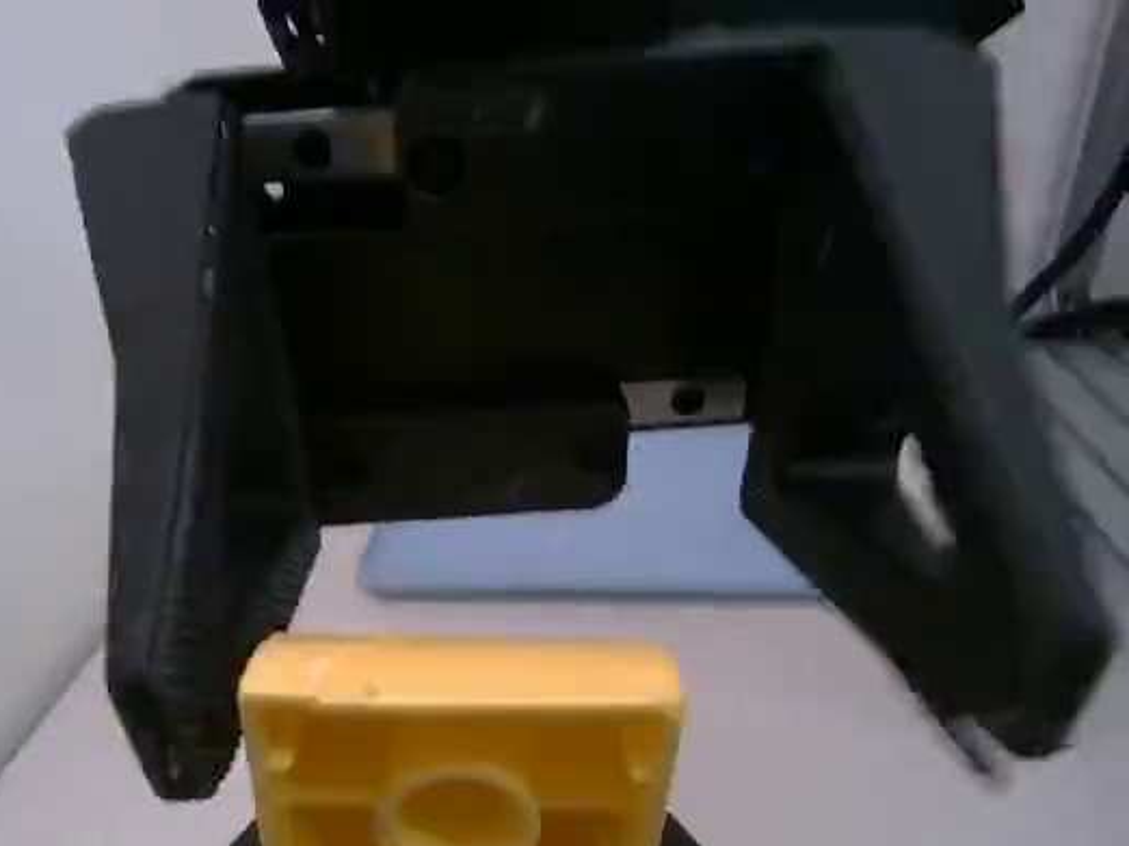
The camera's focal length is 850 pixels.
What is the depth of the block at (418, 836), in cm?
7.0
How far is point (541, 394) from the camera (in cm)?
13.5
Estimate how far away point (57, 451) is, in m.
0.597
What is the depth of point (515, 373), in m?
0.135
